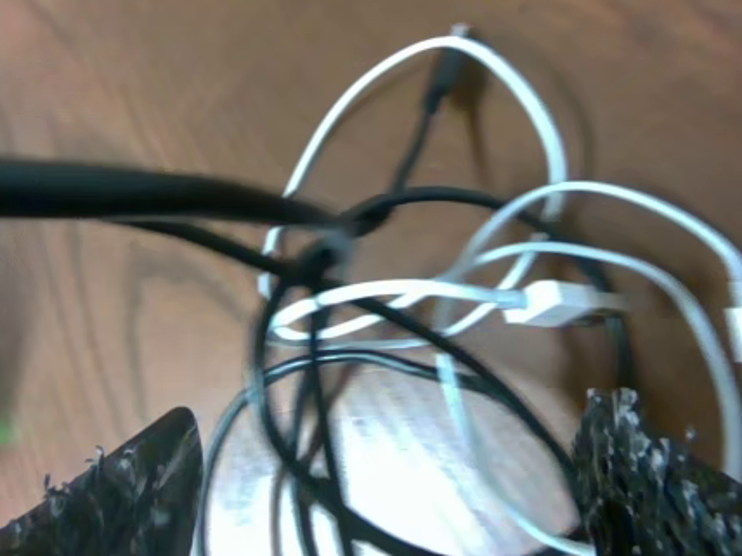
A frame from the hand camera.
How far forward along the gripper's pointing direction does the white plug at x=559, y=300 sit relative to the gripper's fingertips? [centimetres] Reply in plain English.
The white plug at x=559, y=300: 7.8cm.
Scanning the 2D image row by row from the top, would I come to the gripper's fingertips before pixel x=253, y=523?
Yes.
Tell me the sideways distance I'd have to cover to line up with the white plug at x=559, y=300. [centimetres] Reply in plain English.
Close to 5.6cm to the right.
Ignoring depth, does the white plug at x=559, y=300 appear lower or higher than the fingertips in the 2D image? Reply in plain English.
The white plug at x=559, y=300 is higher in the 2D image.
